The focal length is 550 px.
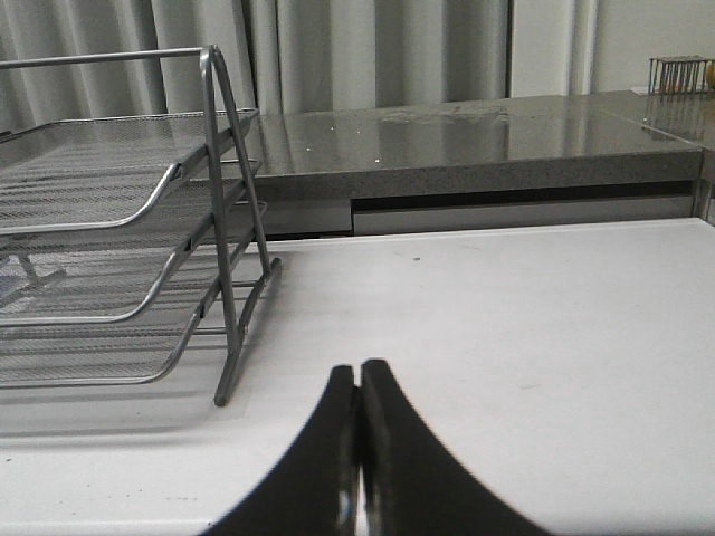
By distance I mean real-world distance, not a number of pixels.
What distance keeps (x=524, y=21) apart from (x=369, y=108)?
0.384 metres

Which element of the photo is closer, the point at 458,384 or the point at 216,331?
the point at 458,384

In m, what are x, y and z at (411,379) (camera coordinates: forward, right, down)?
(0.457, 0.048, 0.103)

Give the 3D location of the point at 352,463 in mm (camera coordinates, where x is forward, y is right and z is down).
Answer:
(78, 0, 30)

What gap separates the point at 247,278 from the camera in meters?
0.631

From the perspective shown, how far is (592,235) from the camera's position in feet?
2.335

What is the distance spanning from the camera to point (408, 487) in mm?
69

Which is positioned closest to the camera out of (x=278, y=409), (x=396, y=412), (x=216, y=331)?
(x=396, y=412)

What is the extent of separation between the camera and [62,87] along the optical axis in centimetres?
134.1

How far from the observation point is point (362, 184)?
734 millimetres

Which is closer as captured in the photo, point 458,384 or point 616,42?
point 458,384

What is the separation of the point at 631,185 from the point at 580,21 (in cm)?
61.4

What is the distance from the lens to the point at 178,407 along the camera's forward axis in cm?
44.5

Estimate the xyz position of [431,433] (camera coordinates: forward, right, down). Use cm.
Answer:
(8.2, 1.2, 2.7)

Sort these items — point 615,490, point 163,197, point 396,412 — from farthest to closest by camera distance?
point 163,197 → point 615,490 → point 396,412

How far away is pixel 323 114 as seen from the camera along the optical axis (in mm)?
1263

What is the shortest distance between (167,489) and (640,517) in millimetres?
293

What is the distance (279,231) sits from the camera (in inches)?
30.37

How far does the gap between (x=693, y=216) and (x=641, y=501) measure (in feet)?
1.759

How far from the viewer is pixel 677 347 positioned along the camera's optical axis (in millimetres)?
472

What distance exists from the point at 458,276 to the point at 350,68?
2.702 feet

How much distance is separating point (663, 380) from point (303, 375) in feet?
0.943

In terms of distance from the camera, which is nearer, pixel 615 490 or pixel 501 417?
pixel 615 490
